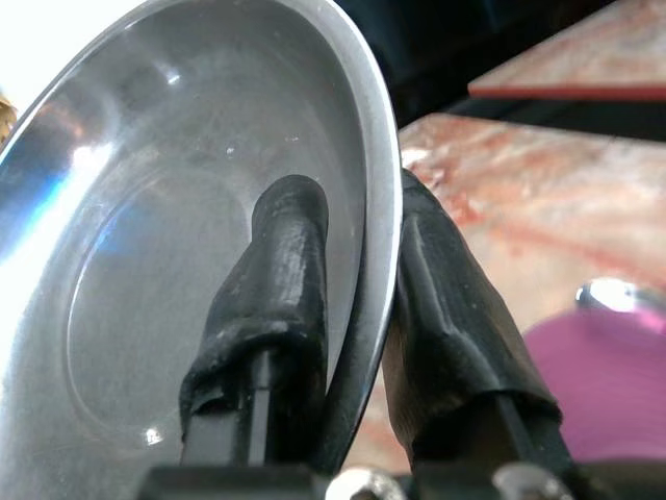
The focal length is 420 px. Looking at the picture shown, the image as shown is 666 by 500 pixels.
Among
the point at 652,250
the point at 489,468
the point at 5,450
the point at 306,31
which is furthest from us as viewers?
the point at 652,250

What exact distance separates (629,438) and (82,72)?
0.812ft

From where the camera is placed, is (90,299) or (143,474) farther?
(90,299)

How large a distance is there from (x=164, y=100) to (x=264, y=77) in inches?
2.11

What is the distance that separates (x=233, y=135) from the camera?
0.466ft

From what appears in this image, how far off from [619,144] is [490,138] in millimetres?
239

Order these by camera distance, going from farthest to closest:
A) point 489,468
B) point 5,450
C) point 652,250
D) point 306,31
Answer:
1. point 652,250
2. point 5,450
3. point 306,31
4. point 489,468

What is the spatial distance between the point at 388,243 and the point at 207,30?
0.383 feet

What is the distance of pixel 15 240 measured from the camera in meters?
0.172

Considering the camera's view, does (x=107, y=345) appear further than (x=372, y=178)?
Yes

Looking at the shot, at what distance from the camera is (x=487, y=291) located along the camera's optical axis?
0.205 ft

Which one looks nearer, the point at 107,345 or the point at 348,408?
the point at 348,408

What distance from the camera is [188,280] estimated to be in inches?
5.20

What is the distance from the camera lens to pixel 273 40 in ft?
0.399

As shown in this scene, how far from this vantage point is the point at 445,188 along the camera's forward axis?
0.508 metres

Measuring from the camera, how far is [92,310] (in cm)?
15.6

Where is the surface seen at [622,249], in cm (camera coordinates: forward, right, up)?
(26.1, 18.3, -0.4)

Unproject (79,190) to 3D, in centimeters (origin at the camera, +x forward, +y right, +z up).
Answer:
(17.8, -10.9, 2.3)

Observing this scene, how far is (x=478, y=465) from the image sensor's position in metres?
0.063

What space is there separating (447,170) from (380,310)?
0.540 meters

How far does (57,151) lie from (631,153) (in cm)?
42.3

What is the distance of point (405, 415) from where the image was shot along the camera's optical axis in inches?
2.42

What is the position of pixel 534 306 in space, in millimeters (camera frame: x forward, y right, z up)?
(250, 121, -39)
